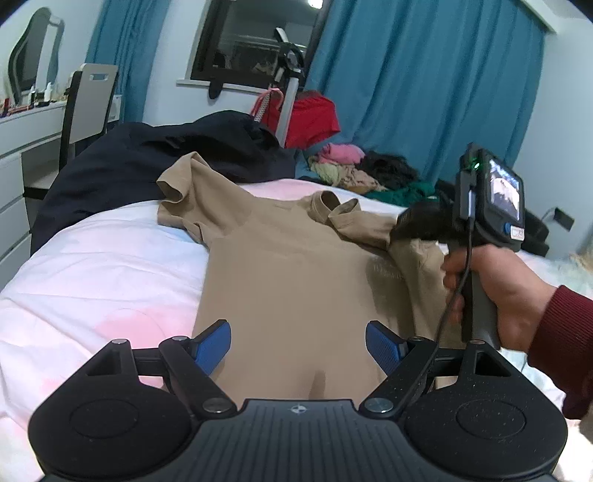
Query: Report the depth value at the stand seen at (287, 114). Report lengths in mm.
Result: ~990 millimeters
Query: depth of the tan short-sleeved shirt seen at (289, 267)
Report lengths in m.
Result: ~0.321 meters
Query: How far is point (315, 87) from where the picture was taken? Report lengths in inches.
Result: ~50.9 inches
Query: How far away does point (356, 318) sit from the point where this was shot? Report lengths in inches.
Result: ~11.1 inches
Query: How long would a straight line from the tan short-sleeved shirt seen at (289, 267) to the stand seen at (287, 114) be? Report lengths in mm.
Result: ~884 millimeters
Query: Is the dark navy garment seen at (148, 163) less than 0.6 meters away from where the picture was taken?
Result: yes
